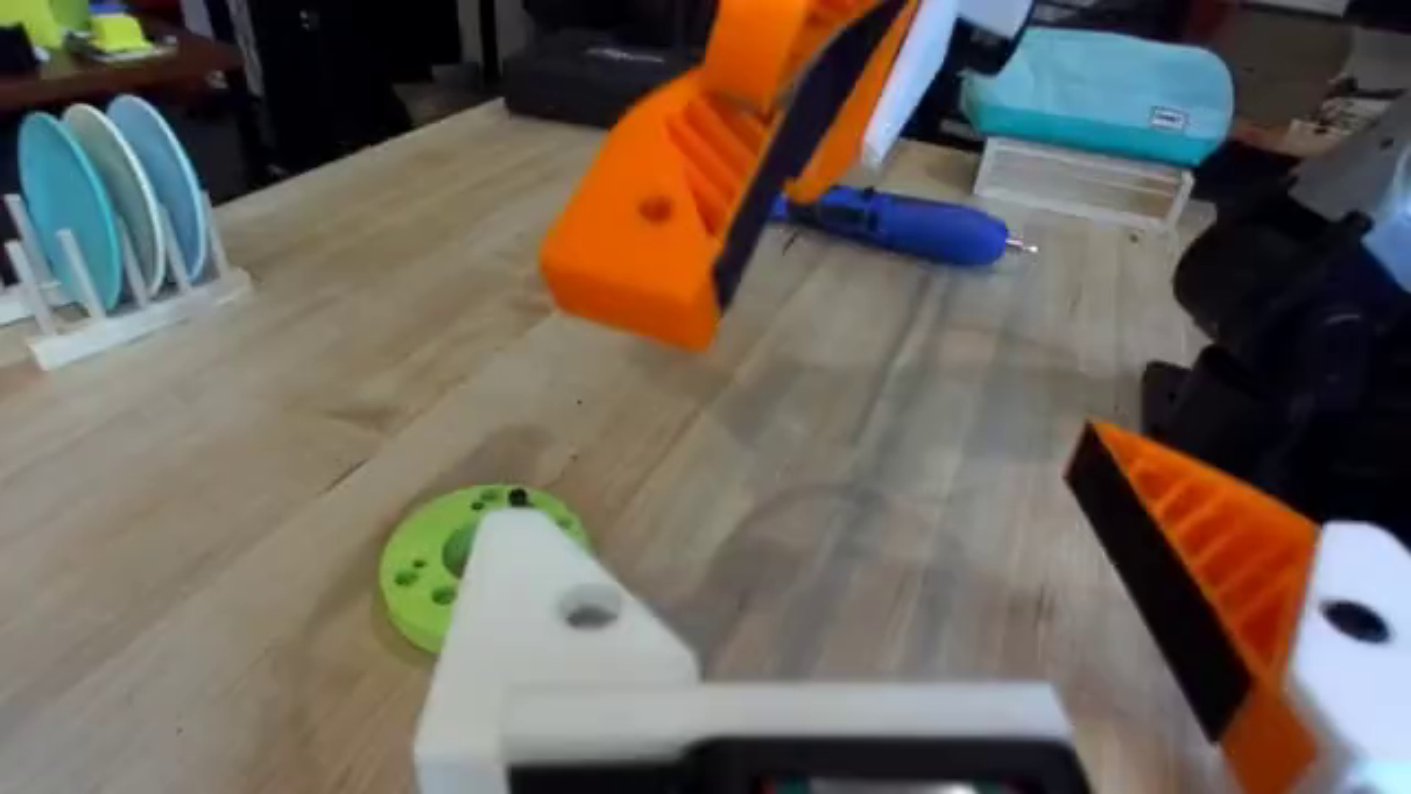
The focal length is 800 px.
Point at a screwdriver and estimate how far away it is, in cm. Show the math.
Location: (900, 226)
Edges: (886, 250), (896, 195)
Span in the image = sqrt((896 - 886)**2 + (250 - 195)**2) = 56 px
Real span ~ 4.4 cm
Distance from the camera = focal length * real span / span in the image = 800 * 4.4 / 56 = 62.9 cm
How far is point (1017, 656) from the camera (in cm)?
35.3
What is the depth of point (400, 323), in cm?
53.0
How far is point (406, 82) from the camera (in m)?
2.369
